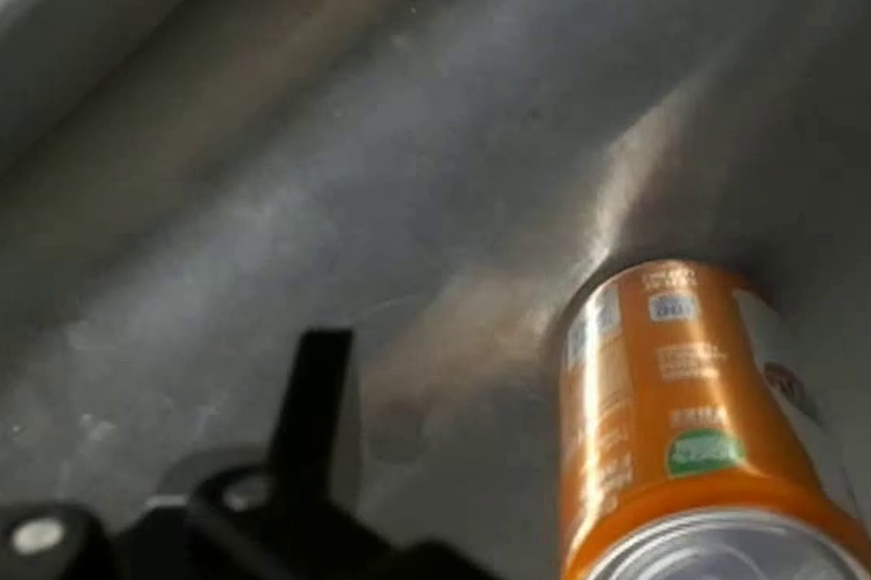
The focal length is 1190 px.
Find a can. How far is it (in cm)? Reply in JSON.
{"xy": [711, 532], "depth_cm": 19.2}
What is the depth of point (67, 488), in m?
0.321
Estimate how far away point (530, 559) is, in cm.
33.0
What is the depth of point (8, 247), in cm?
28.8
